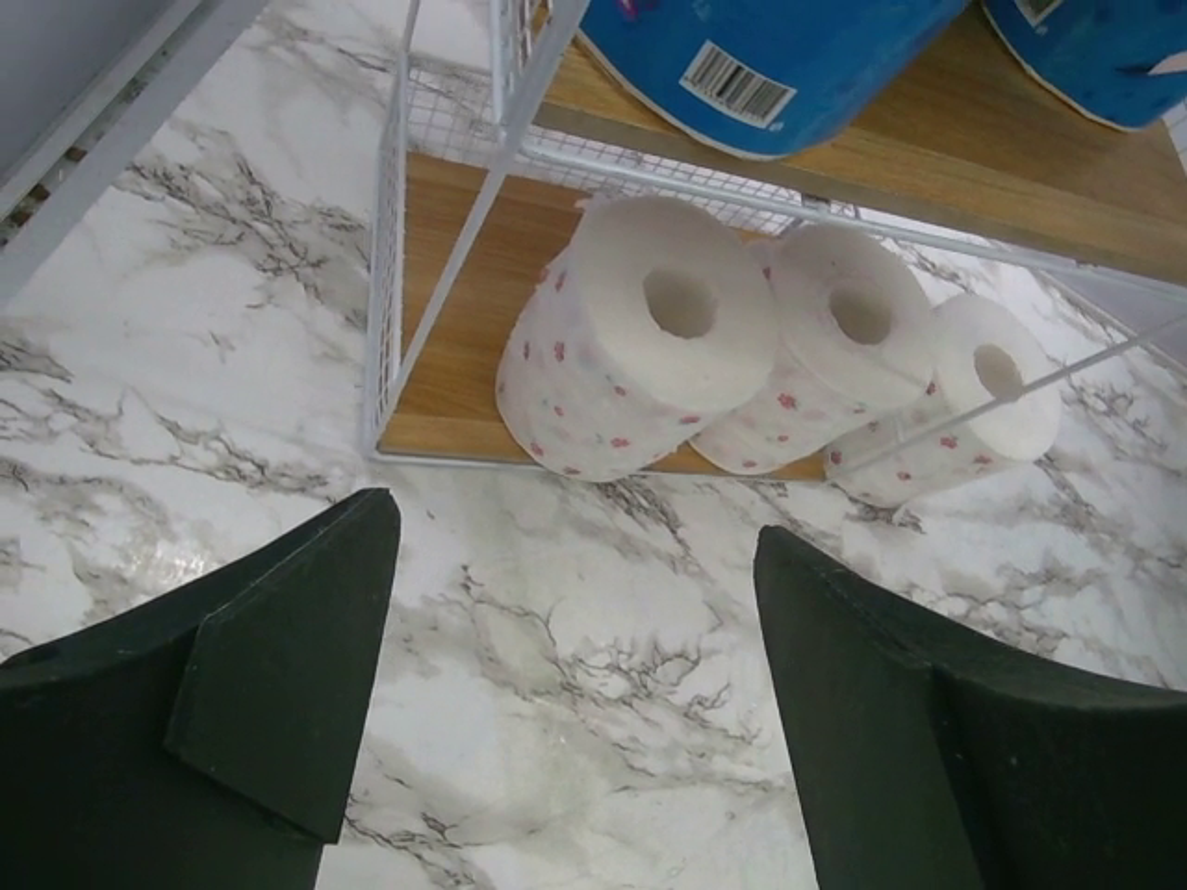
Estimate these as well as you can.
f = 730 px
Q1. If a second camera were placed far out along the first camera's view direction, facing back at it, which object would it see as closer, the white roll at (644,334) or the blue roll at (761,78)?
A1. The white roll.

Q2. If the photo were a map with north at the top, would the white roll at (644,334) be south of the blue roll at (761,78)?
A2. Yes.

